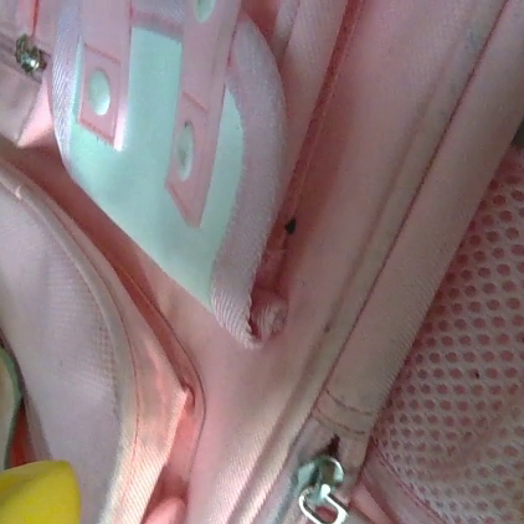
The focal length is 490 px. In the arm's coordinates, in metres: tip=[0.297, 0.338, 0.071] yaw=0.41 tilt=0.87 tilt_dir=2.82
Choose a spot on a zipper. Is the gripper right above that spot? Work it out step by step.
Zipper: at (18, 52)
Where the gripper would land: (354, 467)
Offset right in the picture ≈ -0.136 m
Offset up in the picture ≈ 0.141 m
Picture right, in the arm's axes = (cos(yaw), sin(yaw)) = (cos(0.41), sin(0.41)) = (0.917, 0.399)
Picture up, in the arm's axes = (-sin(yaw), cos(yaw)) = (-0.399, 0.917)
Move = offset right × picture right + offset up × picture up = -0.136 × (0.917, 0.399) + 0.141 × (-0.399, 0.917) = (-0.181, 0.075) m
Goal = tip + move = (0.297, 0.338) + (-0.181, 0.075) = (0.116, 0.413) m
Distance to move = √((-0.181)² + 0.075²) = 0.196 m
Lined up (within 0.02 m)? 0.196 ≥ 0.02, so no
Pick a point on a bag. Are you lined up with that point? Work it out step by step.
Bag: at (327, 466)
Where the gripper would land: (354, 467)
Offset right in the picture ≈ -0.005 m
Offset up in the picture ≈ 0.000 m
Picture right, in the arm's axes = (cos(yaw), sin(yaw)) = (cos(0.41), sin(0.41)) = (0.917, 0.399)
Picture up, in the arm's axes = (-sin(yaw), cos(yaw)) = (-0.399, 0.917)
Move = offset right × picture right + offset up × picture up = -0.005 × (0.917, 0.399) + 0.000 × (-0.399, 0.917) = (-0.005, -0.002) m
Goal = tip + move = (0.297, 0.338) + (-0.005, -0.002) = (0.292, 0.336) m
Distance to move = √((-0.005)² + (-0.002)²) = 0.005 m
Lined up (within 0.02 m)? 0.005 < 0.02, so yes
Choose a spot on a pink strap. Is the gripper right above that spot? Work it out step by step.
Pink strap: at (211, 19)
Where the gripper would land: (354, 467)
Offset right in the picture ≈ -0.014 m
Offset up in the picture ≈ 0.096 m
Picture right, in the arm's axes = (cos(yaw), sin(yaw)) = (cos(0.41), sin(0.41)) = (0.917, 0.399)
Picture up, in the arm's axes = (-sin(yaw), cos(yaw)) = (-0.399, 0.917)
Move = offset right × picture right + offset up × picture up = -0.014 × (0.917, 0.399) + 0.096 × (-0.399, 0.917) = (-0.051, 0.082) m
Goal = tip + move = (0.297, 0.338) + (-0.051, 0.082) = (0.246, 0.420) m
Distance to move = √((-0.051)² + 0.082²) = 0.097 m
Lined up (within 0.02 m)? 0.097 ≥ 0.02, so no
